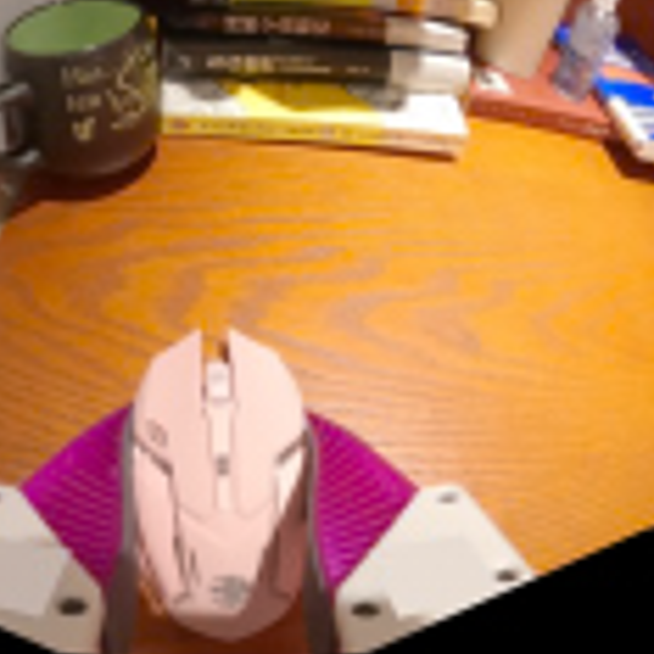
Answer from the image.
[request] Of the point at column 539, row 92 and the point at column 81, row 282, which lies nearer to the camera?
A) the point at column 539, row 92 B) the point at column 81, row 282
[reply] B
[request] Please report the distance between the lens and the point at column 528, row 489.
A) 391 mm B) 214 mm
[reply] B
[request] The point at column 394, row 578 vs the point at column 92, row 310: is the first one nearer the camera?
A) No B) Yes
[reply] B
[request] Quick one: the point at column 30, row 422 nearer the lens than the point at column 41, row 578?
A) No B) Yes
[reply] A
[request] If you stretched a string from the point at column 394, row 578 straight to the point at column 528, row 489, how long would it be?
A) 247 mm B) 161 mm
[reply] B
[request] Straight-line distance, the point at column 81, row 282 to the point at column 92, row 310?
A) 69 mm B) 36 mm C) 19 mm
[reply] C
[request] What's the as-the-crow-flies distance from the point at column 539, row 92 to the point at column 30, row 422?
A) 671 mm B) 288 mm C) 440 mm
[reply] C
